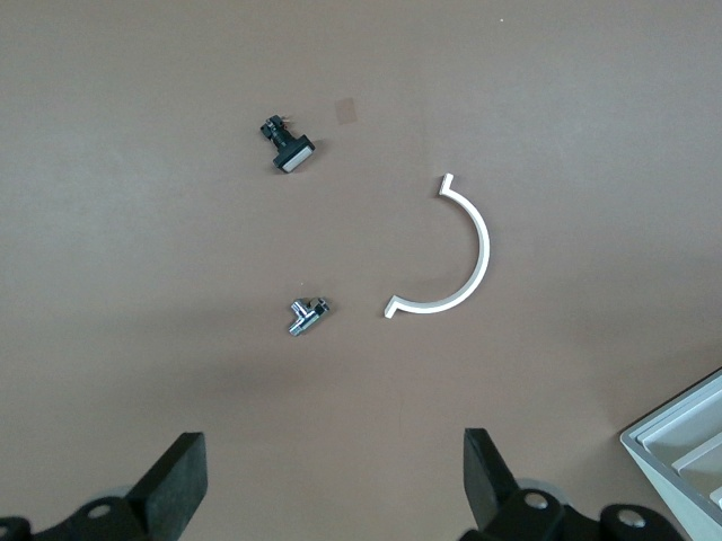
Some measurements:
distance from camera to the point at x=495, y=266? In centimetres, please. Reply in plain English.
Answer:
About 56.1 centimetres.
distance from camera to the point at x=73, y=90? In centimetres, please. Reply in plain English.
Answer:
About 53.9 centimetres.
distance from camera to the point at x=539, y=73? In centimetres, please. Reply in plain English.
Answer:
About 52.8 centimetres.
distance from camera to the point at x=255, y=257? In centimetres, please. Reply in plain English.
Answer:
About 56.6 centimetres.
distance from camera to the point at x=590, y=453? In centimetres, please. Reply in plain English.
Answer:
About 59.5 centimetres.
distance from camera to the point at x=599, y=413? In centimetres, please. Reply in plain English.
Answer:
About 58.6 centimetres.
